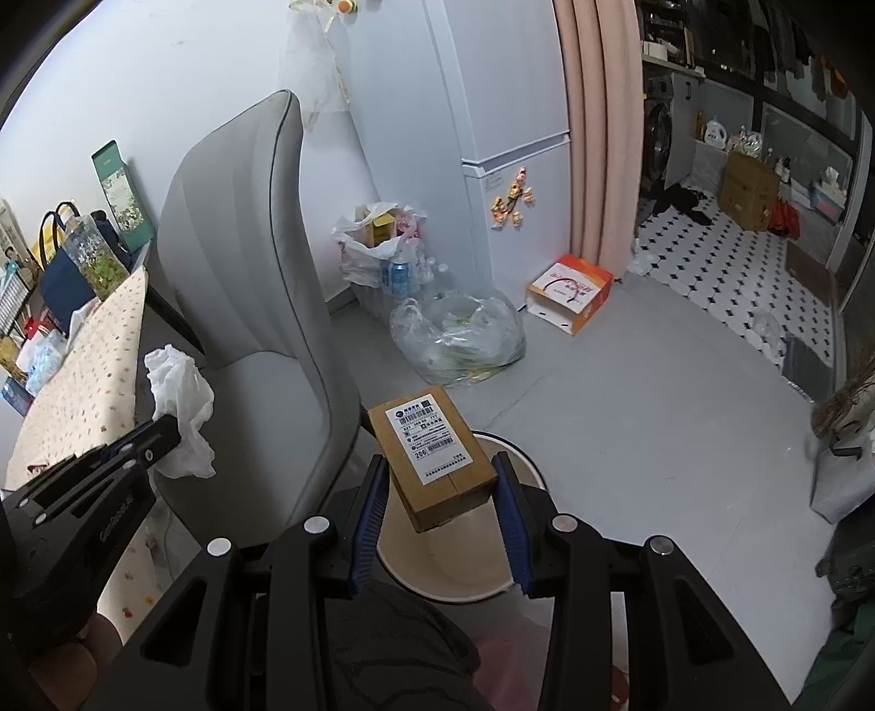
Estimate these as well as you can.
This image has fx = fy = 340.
Can you estimate how wide the plastic bag seen at x=454, y=337 actually is? The plastic bag seen at x=454, y=337 measures 34.9 cm across.
What's the range from the camera to the cardboard box seen at x=442, y=472? The range from the camera to the cardboard box seen at x=442, y=472 is 10.8 cm.
Please report the distance between the lens and the plastic bag seen at x=454, y=337. Measured from the camera, the plastic bag seen at x=454, y=337 is 90.1 cm away.
How far is the round beige trash bin seen at x=457, y=561 from where the picture was taken? From where the picture was taken, the round beige trash bin seen at x=457, y=561 is about 55.3 cm away.
